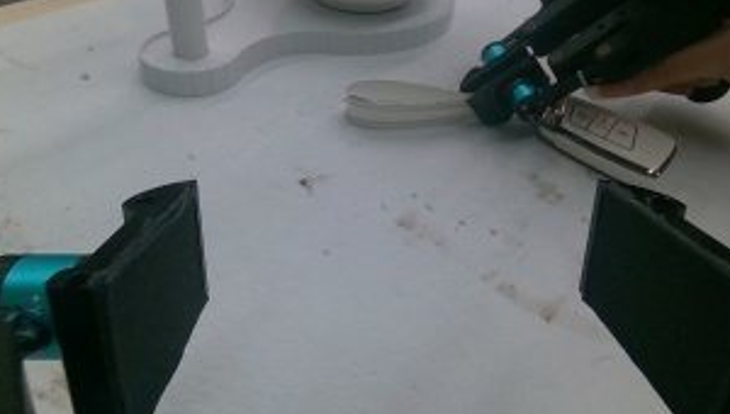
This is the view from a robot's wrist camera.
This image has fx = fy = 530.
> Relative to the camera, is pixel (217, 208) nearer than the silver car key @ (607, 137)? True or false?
True.
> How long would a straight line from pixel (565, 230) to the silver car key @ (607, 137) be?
7 centimeters.
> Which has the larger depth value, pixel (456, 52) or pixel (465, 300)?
Pixel (456, 52).
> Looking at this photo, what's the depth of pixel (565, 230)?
24 centimeters.
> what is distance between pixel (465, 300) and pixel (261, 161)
12 centimeters.
